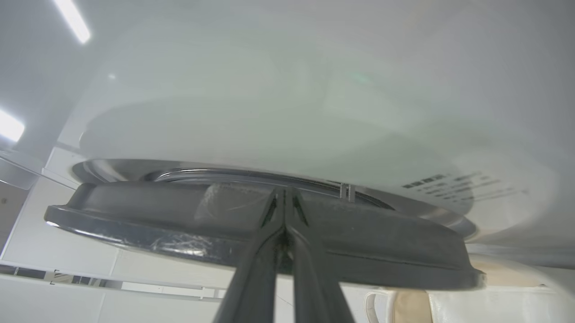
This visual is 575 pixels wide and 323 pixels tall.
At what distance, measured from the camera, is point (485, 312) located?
1.174 feet

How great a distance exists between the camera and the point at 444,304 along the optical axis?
39.8 cm

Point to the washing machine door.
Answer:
[381, 242]
